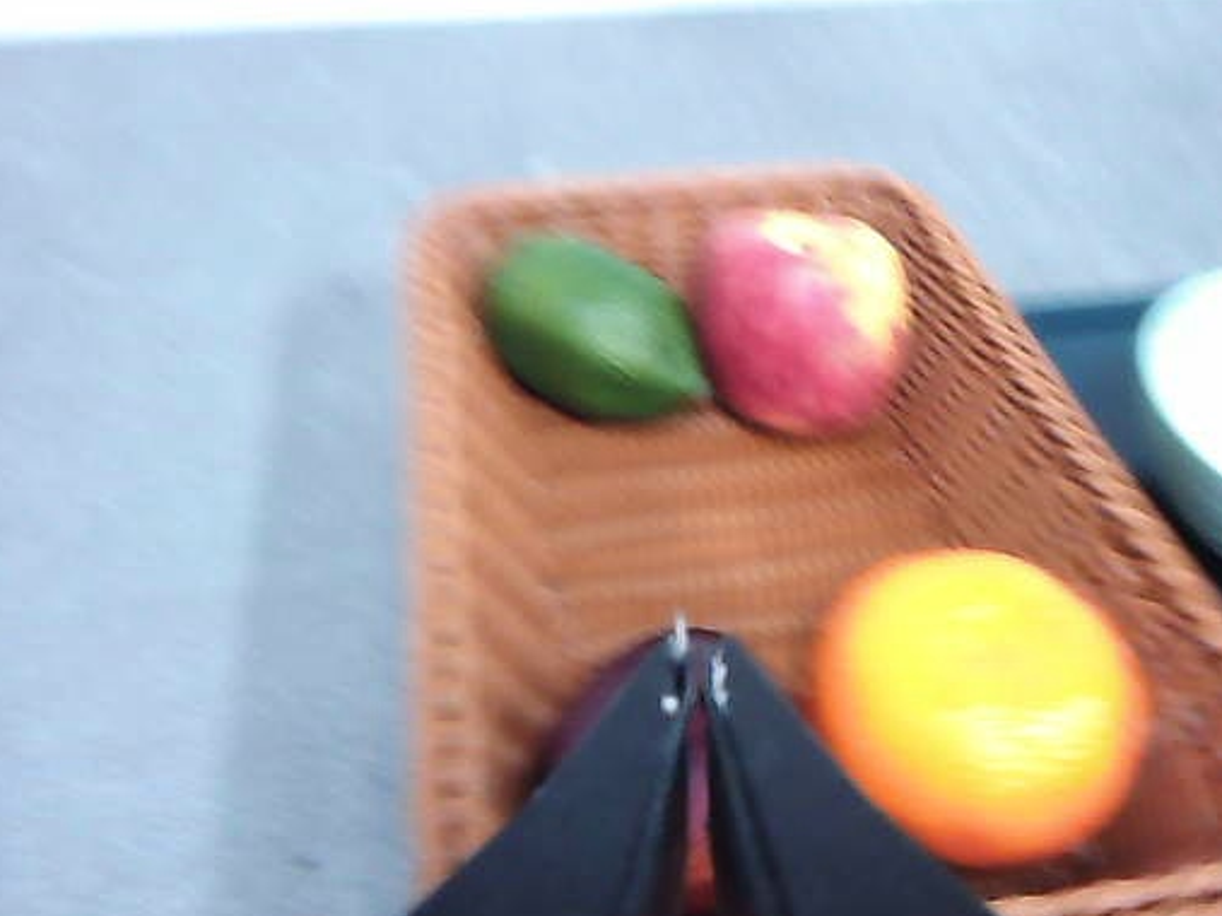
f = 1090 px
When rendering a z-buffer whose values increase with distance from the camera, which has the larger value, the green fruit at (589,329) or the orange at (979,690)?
the green fruit
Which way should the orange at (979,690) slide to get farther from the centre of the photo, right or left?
right
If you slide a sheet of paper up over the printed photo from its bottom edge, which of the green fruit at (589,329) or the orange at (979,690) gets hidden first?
the orange
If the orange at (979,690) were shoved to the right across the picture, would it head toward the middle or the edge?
the edge
